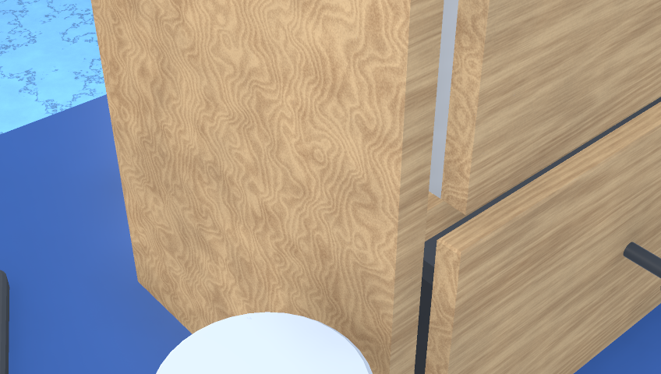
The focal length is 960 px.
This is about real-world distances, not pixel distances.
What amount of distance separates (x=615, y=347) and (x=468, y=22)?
287mm

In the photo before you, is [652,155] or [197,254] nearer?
[652,155]

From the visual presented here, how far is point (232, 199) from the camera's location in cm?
42.4

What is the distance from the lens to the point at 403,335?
373 millimetres

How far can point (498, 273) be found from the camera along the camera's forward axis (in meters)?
0.377

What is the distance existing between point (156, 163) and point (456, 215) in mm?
176

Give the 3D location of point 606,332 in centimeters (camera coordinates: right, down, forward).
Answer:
(14.1, 7.4, 49.1)

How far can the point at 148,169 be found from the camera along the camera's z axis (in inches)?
19.00

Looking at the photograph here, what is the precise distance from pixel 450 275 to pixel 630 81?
0.104m

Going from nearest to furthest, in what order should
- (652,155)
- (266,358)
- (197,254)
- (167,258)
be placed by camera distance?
(266,358)
(652,155)
(197,254)
(167,258)

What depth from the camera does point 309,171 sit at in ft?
1.195

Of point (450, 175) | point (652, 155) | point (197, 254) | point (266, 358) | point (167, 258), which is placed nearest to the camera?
point (450, 175)

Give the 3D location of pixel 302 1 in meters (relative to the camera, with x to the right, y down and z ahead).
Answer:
(-0.009, -0.062, 0.322)

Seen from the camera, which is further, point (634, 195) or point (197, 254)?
point (197, 254)

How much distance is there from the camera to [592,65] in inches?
13.71

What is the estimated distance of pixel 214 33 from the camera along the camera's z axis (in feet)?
1.234

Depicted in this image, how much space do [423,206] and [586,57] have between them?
79 mm

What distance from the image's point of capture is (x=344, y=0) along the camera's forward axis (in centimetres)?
30.4

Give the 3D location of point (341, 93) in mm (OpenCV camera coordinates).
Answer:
(4, -32, 327)

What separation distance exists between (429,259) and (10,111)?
1.577 m

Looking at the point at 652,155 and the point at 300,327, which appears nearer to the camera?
the point at 300,327

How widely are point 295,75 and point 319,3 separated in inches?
1.42

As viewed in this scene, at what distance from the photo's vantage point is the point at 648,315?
0.542 metres
